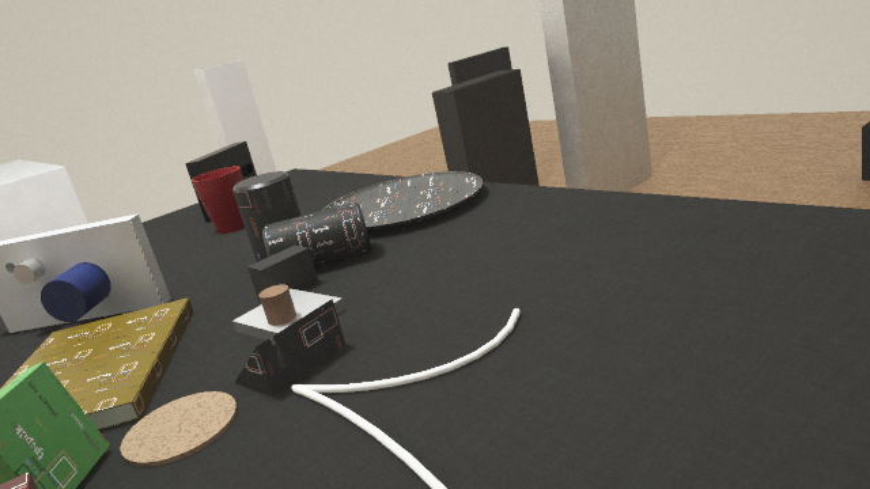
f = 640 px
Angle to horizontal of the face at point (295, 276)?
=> 90°.
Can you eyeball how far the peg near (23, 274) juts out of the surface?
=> 0.021m.
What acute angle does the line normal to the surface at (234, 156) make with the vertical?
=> 90°.
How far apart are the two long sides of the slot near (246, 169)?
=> 0.020m.
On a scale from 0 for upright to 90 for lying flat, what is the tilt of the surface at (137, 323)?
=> 90°.
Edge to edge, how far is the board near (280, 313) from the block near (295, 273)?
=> 0.010m.
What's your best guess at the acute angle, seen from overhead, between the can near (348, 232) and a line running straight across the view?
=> 11°.
